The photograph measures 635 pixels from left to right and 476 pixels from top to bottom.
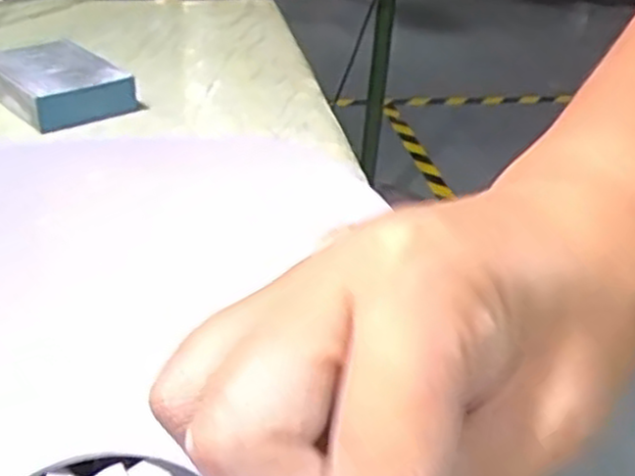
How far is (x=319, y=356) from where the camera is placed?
0.143 metres

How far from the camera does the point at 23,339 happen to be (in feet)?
1.124

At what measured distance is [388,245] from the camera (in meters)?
0.142

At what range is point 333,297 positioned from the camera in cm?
14.9

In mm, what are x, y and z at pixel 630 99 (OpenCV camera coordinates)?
(95, -42, 241)

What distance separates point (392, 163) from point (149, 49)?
1.198 metres

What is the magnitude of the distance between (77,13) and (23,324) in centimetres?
44.4

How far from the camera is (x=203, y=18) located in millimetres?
692

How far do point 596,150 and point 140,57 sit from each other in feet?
1.548

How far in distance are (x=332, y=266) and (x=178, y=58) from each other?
0.501m

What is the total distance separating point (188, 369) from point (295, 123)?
0.375 m

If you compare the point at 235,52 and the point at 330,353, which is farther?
the point at 235,52

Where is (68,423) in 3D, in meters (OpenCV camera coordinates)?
(-0.117, 0.087, 0.363)

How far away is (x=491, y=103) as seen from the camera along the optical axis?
2.161 metres

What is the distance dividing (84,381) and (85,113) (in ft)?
0.687

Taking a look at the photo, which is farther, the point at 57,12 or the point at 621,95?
the point at 57,12

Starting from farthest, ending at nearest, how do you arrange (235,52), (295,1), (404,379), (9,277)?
(295,1) → (235,52) → (9,277) → (404,379)

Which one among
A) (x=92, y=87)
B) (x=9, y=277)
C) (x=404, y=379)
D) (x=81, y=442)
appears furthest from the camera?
(x=92, y=87)

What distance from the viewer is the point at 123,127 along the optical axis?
52.9 cm

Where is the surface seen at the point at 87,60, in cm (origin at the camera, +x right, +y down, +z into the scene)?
(-15.7, -12.2, 53.3)

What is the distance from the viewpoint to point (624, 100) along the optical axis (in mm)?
240

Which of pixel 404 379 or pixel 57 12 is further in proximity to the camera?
pixel 57 12

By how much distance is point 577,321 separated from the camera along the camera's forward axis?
0.499 feet
